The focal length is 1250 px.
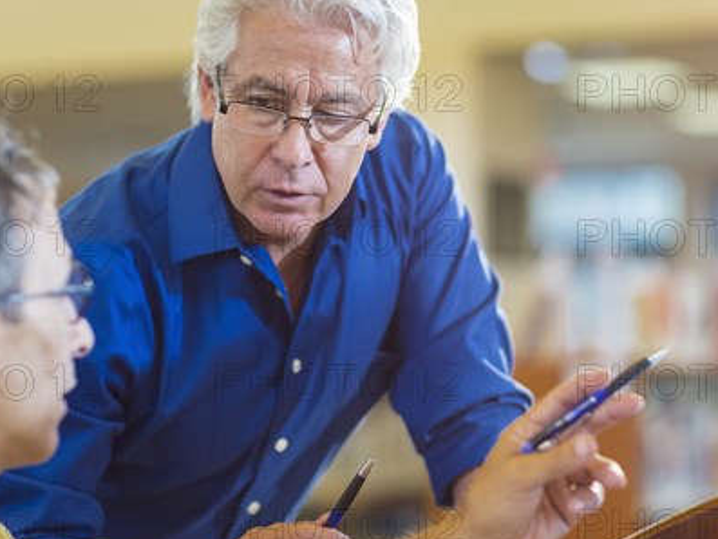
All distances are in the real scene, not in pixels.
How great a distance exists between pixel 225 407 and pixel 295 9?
1.62 feet

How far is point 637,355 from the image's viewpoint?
191 inches

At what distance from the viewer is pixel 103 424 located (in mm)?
1405

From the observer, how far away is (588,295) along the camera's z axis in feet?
16.0

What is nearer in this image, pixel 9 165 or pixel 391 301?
pixel 9 165

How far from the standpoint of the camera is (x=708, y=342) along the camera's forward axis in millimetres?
4837

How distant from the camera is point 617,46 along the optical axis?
255 inches

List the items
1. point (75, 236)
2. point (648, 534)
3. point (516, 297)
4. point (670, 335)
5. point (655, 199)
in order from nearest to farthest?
point (648, 534), point (75, 236), point (670, 335), point (516, 297), point (655, 199)

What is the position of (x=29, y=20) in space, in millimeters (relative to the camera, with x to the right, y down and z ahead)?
(-1655, -1251, 6358)

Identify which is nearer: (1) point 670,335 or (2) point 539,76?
(1) point 670,335

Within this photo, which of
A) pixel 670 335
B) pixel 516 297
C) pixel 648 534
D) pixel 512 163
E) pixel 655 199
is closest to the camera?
pixel 648 534

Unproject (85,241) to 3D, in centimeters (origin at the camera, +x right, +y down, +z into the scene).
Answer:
(-32, -3, 147)

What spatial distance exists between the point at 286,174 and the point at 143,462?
406 mm

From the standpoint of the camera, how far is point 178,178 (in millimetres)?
1537

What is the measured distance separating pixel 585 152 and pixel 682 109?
1.00m

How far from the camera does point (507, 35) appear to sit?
6117 mm

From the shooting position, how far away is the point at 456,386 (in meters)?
1.59

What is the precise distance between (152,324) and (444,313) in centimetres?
38

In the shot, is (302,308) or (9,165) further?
(302,308)

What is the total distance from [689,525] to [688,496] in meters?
3.69

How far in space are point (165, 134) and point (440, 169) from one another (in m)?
6.77

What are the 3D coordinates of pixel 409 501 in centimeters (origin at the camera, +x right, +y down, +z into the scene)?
(23, 106, 568)

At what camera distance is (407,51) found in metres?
1.47
